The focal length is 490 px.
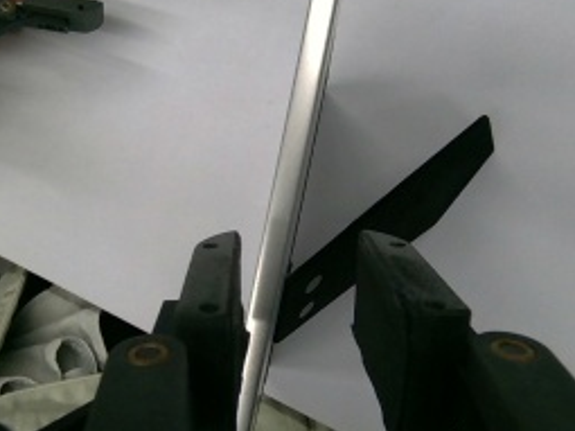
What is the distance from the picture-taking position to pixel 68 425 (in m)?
0.061

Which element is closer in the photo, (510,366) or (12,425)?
(510,366)

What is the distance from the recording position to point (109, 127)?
0.311 m

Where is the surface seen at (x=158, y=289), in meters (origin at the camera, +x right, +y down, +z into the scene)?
(-0.080, 0.046, 0.299)

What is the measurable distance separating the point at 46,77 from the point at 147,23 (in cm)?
8.3

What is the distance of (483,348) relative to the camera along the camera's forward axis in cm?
7.0

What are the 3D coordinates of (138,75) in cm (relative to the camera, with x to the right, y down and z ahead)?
(-9.4, -8.7, 30.5)

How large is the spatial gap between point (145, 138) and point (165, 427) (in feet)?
0.887

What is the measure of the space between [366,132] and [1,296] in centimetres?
37.1

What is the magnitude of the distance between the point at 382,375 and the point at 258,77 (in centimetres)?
23.0

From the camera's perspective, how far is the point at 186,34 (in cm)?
29.7

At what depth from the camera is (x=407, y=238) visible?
10.10 inches

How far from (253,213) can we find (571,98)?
168 millimetres

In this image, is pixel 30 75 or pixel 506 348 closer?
pixel 506 348

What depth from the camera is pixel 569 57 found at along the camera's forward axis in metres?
0.242

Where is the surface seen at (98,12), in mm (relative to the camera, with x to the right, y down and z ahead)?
(-104, -111, 265)

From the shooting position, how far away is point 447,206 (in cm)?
25.4

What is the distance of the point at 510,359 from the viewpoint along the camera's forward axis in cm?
6.7

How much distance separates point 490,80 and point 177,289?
20.7 centimetres

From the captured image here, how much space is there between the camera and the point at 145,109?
304 millimetres

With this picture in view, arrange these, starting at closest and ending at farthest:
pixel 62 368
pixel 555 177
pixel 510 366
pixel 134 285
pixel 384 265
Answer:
1. pixel 510 366
2. pixel 384 265
3. pixel 555 177
4. pixel 134 285
5. pixel 62 368

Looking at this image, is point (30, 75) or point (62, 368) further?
point (62, 368)

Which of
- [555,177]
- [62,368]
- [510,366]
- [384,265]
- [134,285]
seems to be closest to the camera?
[510,366]
